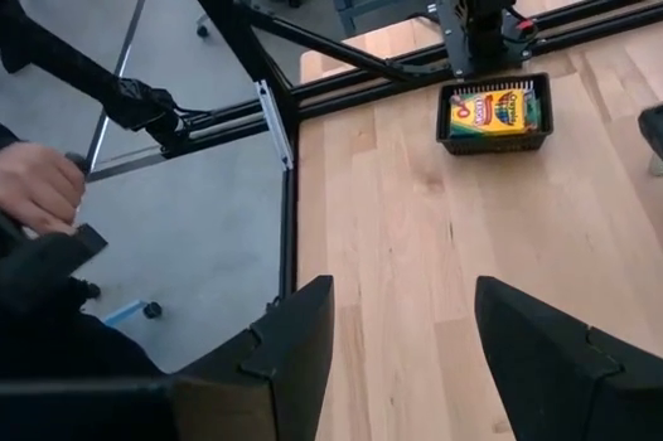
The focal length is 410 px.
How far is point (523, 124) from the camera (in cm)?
54.7
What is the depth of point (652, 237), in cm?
49.1
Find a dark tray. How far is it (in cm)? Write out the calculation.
Pixel: (450, 136)
Opposite edges: (437, 118), (552, 110)
Size in the image = sqrt((552 - 437)^2 + (118 - 110)^2) = 115 px
Actual size ≈ 15.5 cm
Distance = focal length * actual size / size in the image = 410 * 15.5 / 115 = 55.3 cm
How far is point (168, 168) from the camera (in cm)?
214.8
